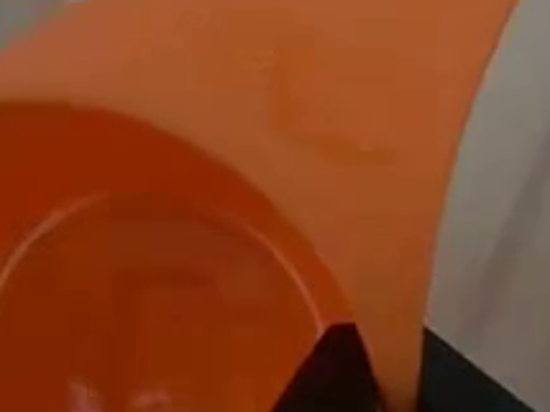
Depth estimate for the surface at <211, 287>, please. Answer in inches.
5.3 in

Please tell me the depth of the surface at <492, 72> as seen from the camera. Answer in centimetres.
15.1 cm

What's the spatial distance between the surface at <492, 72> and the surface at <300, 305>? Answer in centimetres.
5.6 cm

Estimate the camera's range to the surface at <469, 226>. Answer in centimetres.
15.2 cm

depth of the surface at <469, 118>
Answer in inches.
5.9 in

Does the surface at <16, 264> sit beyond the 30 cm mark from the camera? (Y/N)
N

